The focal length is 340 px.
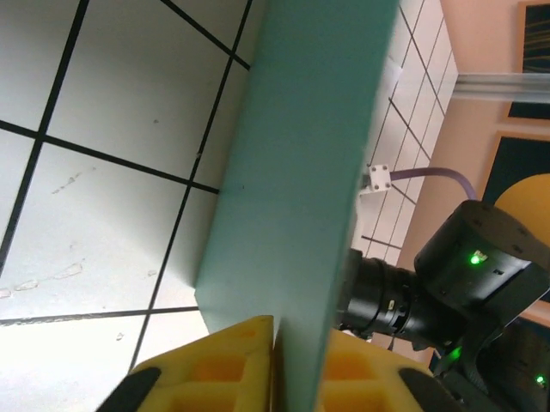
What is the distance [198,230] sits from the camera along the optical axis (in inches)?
10.40

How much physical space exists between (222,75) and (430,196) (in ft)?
2.19

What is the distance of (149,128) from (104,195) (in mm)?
49

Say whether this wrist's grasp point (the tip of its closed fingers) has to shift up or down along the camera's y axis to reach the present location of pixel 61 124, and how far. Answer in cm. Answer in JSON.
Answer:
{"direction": "up", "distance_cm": 7.8}

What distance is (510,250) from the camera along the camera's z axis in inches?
8.23

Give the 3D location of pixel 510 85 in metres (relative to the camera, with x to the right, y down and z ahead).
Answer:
(0.496, -0.256, 0.702)

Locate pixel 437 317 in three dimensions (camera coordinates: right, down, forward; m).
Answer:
(0.125, 0.083, 0.256)

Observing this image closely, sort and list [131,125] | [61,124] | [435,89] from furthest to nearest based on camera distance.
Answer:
[435,89], [131,125], [61,124]

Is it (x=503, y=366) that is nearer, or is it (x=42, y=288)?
(x=42, y=288)

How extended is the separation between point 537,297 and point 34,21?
0.32 metres

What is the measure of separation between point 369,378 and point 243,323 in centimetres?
3.3

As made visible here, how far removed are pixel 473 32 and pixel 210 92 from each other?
589mm

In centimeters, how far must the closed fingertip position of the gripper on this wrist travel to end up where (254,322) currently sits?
1.2

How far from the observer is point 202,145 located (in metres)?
0.25

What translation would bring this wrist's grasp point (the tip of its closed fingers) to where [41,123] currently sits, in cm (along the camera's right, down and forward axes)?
(-11.6, -7.6, 7.3)

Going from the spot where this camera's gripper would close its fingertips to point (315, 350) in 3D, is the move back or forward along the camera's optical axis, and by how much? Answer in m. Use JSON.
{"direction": "back", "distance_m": 0.031}

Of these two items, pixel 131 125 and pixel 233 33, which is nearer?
pixel 131 125

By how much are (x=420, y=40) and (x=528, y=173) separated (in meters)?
0.39

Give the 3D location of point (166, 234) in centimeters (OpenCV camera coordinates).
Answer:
(-7.6, 1.9, 24.1)

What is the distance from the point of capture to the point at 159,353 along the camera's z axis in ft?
0.88

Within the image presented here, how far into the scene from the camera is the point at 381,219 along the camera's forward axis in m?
0.58

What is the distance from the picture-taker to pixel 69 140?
0.585ft

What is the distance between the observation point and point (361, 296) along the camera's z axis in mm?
249

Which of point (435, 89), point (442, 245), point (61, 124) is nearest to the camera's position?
point (61, 124)

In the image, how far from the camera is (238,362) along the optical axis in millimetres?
71

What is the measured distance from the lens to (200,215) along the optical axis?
0.858 feet

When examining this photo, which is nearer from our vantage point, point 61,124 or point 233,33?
point 61,124
